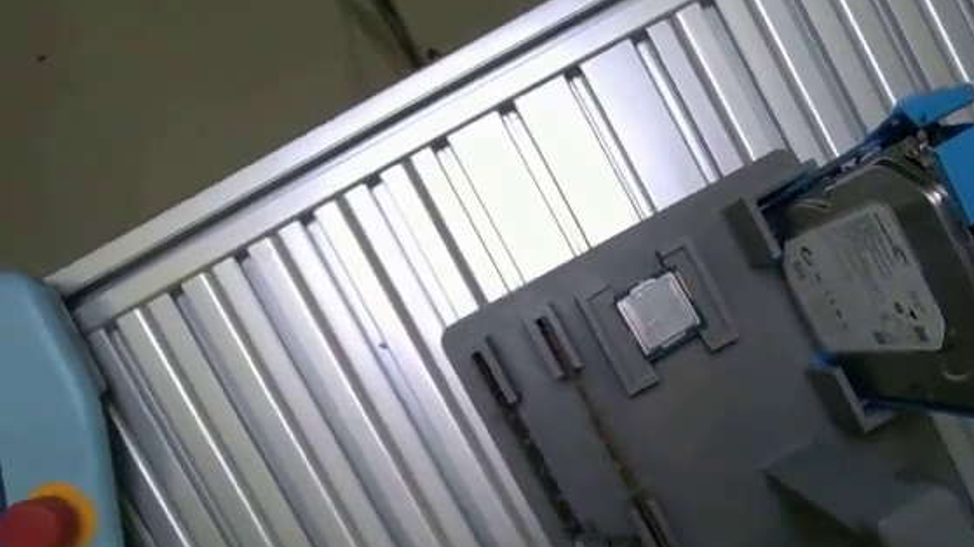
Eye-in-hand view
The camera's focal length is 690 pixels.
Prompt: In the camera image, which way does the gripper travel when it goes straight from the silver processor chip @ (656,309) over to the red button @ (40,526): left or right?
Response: left

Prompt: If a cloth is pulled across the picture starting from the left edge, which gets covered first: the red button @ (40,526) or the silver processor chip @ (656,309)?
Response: the red button

